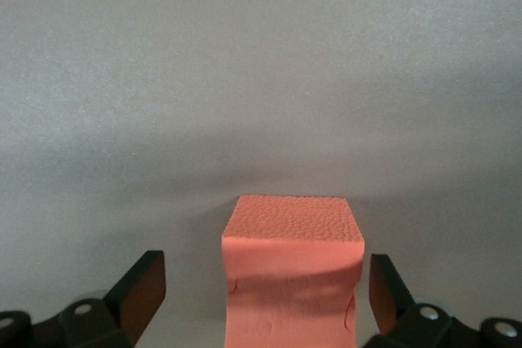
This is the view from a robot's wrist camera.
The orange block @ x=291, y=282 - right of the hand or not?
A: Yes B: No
A: Yes
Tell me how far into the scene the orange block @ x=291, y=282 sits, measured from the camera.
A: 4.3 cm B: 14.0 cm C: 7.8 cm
B: 14.0 cm
